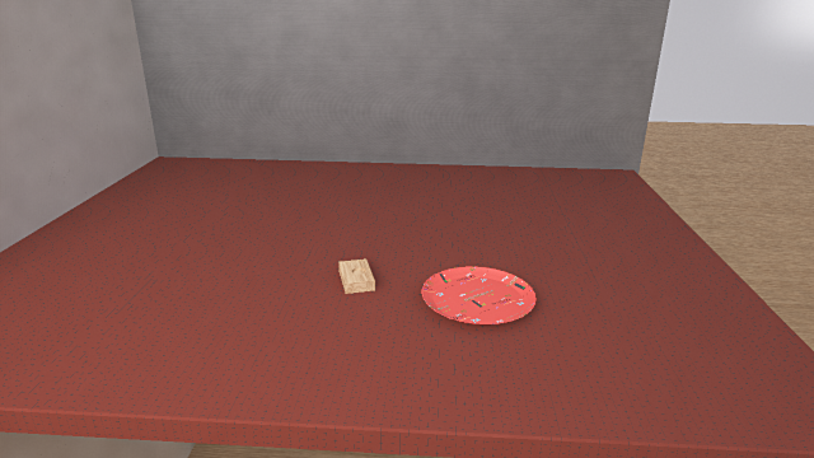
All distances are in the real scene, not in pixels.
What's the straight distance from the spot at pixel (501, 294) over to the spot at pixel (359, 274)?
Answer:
7 inches
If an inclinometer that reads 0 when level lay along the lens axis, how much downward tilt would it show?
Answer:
24 degrees
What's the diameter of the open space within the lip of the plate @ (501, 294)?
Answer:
5 inches
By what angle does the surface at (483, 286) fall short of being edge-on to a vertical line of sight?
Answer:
90 degrees
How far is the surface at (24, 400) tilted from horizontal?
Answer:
0 degrees
